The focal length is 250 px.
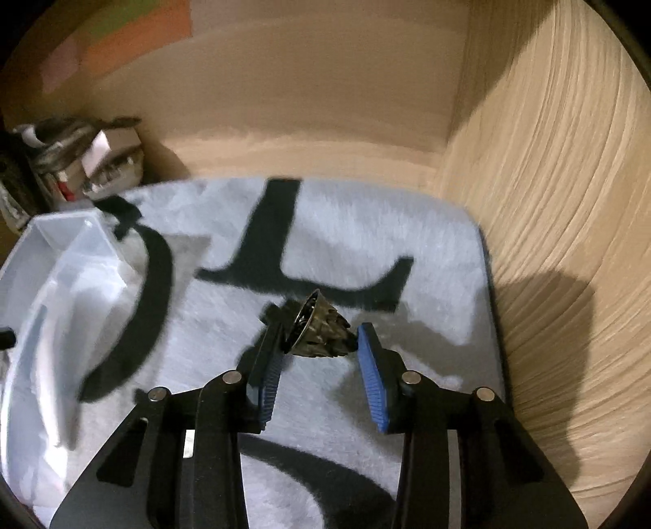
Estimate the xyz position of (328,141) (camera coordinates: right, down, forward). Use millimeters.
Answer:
(12, -157, 279)

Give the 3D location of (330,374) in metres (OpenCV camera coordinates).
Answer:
(0.007, 0.062, 0.142)

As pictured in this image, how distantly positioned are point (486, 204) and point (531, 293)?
0.305 feet

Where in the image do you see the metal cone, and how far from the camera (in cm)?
[320,332], 10.7 cm

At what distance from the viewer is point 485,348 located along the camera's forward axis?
14.1 cm

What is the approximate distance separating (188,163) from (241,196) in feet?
0.47

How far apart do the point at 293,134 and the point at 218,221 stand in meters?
0.14

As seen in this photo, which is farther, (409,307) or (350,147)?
(350,147)

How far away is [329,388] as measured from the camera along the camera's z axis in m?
0.14

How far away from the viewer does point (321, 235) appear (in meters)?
0.21

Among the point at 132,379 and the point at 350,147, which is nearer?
the point at 132,379

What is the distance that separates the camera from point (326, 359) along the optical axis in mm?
149

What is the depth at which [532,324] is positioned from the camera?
11.3cm

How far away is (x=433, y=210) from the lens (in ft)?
0.69

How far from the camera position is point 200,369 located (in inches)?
5.49

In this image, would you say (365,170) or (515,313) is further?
(365,170)

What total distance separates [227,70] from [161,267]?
0.23m

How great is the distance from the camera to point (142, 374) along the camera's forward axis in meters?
0.13
